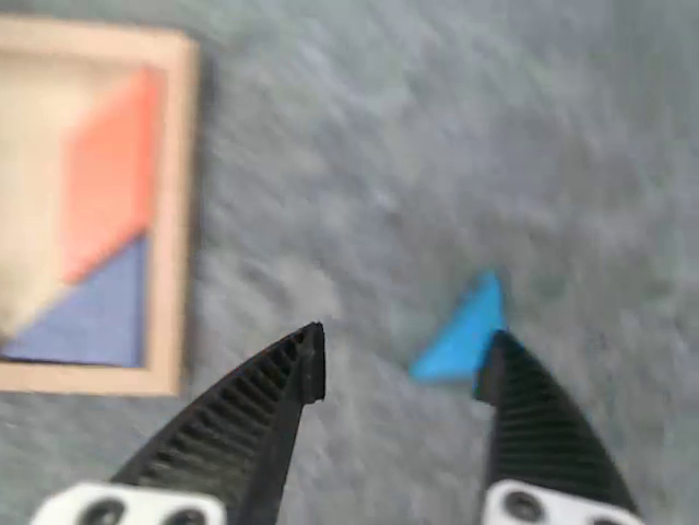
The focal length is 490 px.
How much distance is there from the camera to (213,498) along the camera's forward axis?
0.075 metres

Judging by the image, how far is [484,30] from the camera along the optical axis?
0.550 feet

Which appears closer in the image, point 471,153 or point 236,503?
point 236,503

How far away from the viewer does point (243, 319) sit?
17.6 centimetres

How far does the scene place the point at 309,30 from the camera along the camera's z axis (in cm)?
16.5

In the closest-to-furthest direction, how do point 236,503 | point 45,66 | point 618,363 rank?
point 236,503 < point 45,66 < point 618,363

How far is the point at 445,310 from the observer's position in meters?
0.180

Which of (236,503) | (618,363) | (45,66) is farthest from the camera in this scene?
(618,363)

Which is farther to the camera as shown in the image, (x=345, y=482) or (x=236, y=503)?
(x=345, y=482)

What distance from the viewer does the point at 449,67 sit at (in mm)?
169

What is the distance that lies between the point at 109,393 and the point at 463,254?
13.3cm

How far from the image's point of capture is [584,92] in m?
0.172

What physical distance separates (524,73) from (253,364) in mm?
134

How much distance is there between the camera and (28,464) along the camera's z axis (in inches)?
7.05

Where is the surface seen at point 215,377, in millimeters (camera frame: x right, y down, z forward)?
(-52, 42, 179)

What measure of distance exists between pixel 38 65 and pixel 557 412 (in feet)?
0.602

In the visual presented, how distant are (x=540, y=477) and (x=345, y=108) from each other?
0.422 feet

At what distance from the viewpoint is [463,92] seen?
6.69 inches

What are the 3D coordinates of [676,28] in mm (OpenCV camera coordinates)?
(111, -82, 172)

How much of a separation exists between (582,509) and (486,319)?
0.105 meters

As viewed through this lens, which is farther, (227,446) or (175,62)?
(175,62)

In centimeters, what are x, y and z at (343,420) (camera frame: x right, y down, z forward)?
(-0.6, 5.9, 18.4)

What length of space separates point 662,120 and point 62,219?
8.31 inches
